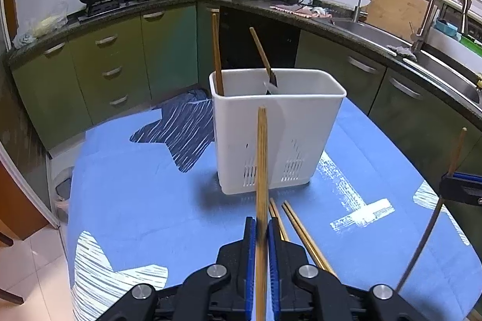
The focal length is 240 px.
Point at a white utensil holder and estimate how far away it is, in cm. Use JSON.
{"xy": [276, 130], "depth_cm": 25.4}
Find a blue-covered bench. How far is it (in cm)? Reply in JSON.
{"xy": [138, 192], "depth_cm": 31.5}
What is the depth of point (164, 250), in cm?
26.3
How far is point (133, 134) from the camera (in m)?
0.398
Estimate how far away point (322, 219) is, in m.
0.316
